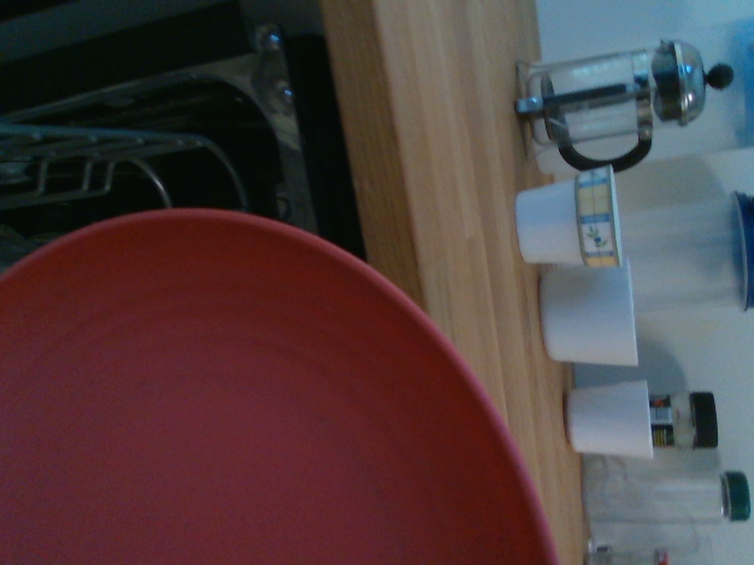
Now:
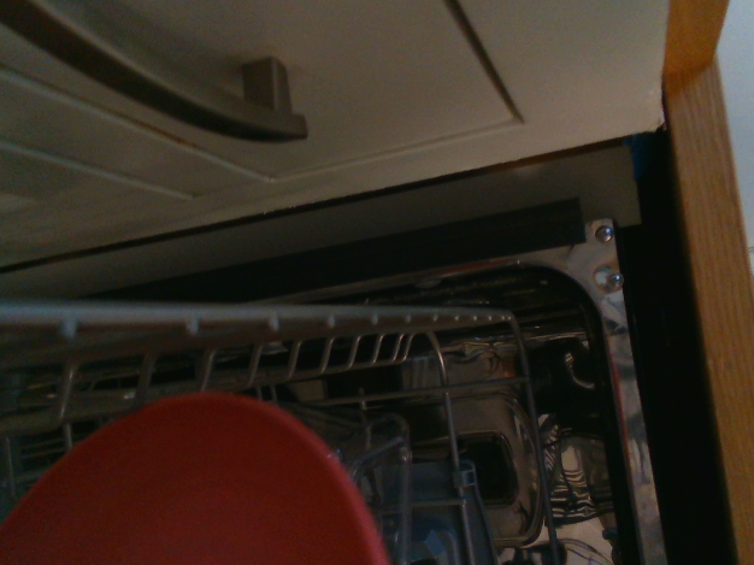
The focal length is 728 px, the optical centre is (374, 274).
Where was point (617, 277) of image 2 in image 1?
[287, 93]
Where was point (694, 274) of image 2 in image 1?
[339, 88]
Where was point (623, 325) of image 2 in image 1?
[296, 147]
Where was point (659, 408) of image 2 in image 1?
[335, 231]
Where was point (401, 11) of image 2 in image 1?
out of view
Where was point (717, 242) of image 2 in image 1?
[359, 53]
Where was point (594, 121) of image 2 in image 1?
out of view
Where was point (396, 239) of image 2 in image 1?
[70, 50]
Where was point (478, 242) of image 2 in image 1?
[149, 54]
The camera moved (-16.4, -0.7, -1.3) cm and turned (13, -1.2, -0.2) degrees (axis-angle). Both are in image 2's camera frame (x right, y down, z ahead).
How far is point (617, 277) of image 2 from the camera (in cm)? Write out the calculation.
In image 1: (287, 93)
Lens distortion: small
Without the rotation = (287, 93) rotated by (-13, 1.2, 0.2) degrees = (305, 262)
Shift in x = 305 - 617 = -312 px
Pixels from centre = 305 - 374 = -69 px
Depth = (focal length · move right - pixels from centre · move ahead) / shift = (728 · (-16.4) - (-69) · (-1.3)) / (-312) = (-11939.2 - 89.7) / (-312) = -12028.9 / (-312) = 38.6 cm
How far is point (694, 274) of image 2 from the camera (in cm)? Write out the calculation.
In image 1: (339, 88)
Lens distortion: small
Without the rotation = (339, 88) rotated by (-13, 1.2, 0.2) degrees = (356, 257)
Shift in x = 356 - 694 = -338 px
Pixels from centre = 356 - 374 = -18 px
Depth = (focal length · move right - pixels from centre · move ahead) / shift = (728 · (-16.4) - (-18) · (-1.3)) / (-338) = (-11939.2 - 23.4) / (-338) = -11962.6 / (-338) = 35.4 cm
